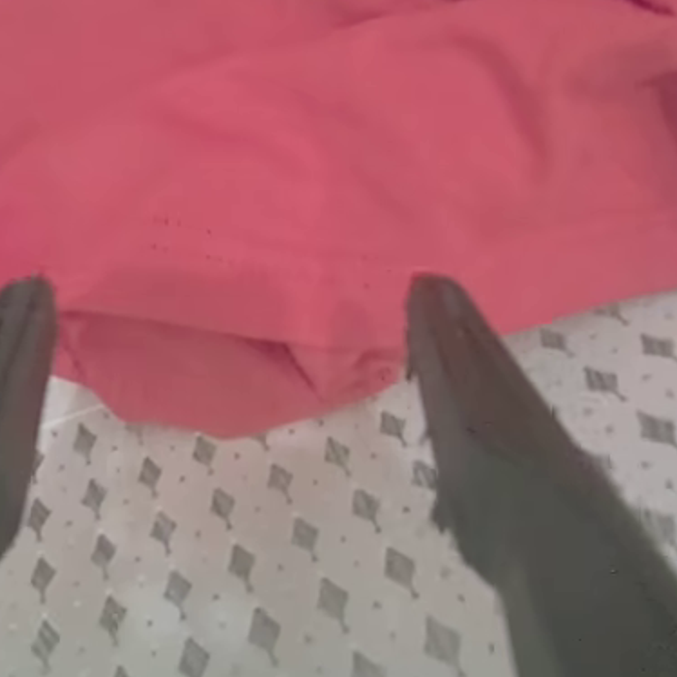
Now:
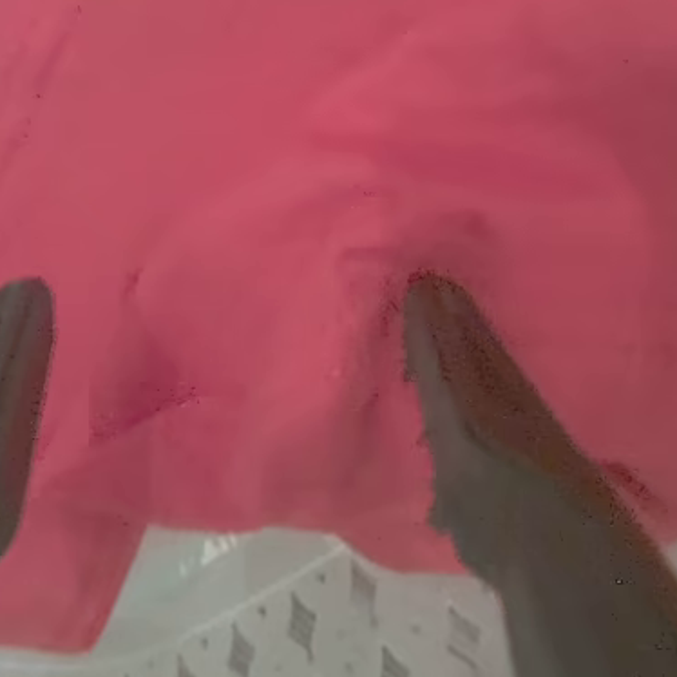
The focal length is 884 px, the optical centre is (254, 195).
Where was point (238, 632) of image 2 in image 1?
out of view
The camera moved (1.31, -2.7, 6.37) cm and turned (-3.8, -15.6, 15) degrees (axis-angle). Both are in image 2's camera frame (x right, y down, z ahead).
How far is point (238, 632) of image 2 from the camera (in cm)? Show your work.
Match in image 1: out of view, so can't triangulate
Estimated depth ≈ 16.5 cm
